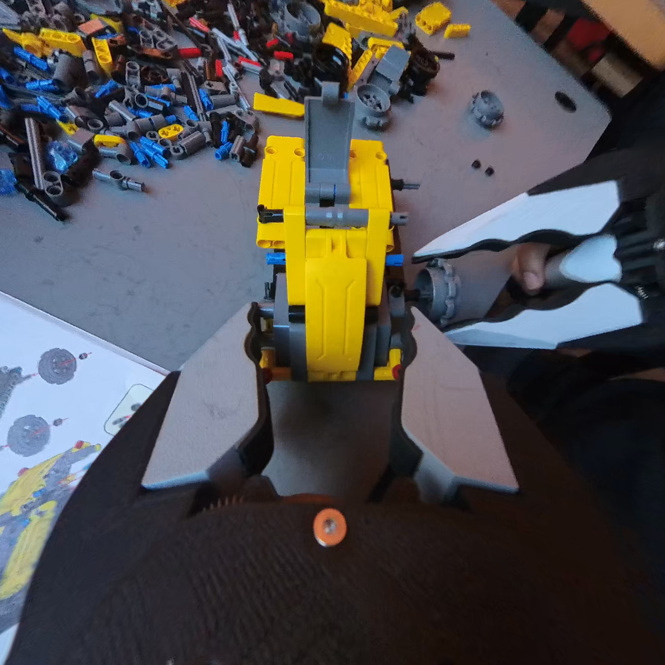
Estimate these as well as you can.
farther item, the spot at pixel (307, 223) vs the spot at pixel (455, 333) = The spot at pixel (455, 333).
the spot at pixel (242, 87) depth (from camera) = 21.0 cm.
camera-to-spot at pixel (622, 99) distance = 42.6 cm.
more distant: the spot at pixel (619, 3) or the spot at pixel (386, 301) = The spot at pixel (619, 3).
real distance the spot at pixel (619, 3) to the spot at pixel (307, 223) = 54.3 cm.
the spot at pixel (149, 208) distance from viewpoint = 16.0 cm.
